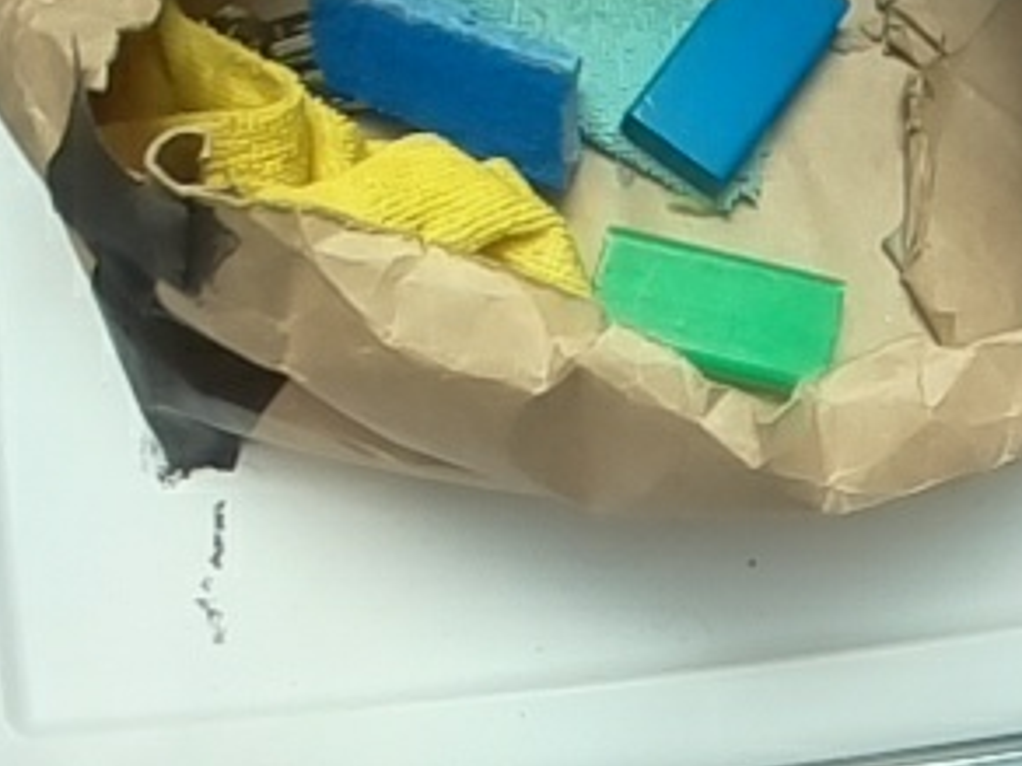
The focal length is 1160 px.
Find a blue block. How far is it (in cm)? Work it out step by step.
Location: (740, 57)
Edge pixels: (688, 31), (788, 102)
Size in pixels = √((788 − 688)² + (102 − 31)²) = 123 px
Physical size ≈ 3.0 cm
Distance = focal length × physical size / size in pixels = 1160 × 3.0 / 123 = 28.3 cm
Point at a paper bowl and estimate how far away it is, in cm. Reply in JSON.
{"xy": [589, 421], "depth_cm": 18.8}
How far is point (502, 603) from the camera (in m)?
0.288
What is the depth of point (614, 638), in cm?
28.8
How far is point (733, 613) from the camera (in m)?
0.287
